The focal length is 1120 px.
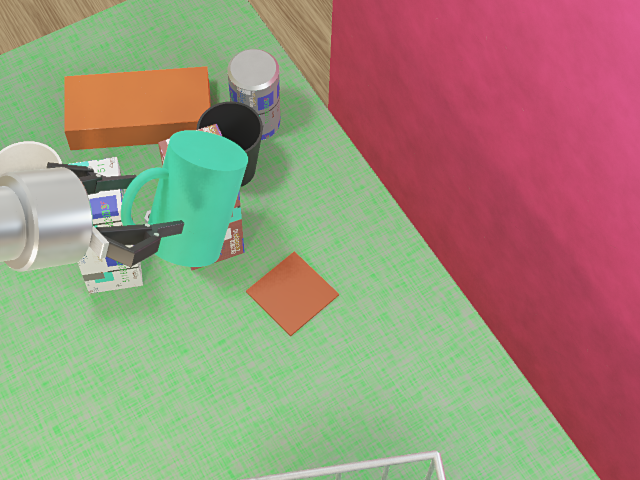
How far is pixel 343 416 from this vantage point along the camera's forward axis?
52.16 inches

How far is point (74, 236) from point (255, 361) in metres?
0.470

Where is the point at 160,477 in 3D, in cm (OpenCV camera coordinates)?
(-18.4, 27.3, 128.5)

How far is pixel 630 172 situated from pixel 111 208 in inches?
24.21

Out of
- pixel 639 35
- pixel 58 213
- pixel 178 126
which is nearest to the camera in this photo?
pixel 58 213

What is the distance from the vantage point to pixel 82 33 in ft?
5.229

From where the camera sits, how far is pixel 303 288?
140.0 centimetres

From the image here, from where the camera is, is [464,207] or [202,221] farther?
[464,207]

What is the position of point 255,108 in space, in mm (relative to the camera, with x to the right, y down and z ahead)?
(-83, -170, 1440)

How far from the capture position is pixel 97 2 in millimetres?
2539

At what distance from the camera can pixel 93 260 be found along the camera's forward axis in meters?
1.324

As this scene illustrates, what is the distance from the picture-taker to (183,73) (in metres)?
1.505

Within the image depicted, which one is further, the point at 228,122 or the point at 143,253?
the point at 228,122

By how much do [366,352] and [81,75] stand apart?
538 mm

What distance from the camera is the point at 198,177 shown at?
1008 millimetres

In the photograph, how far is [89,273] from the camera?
135.0 centimetres

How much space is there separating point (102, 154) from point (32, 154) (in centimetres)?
12.9
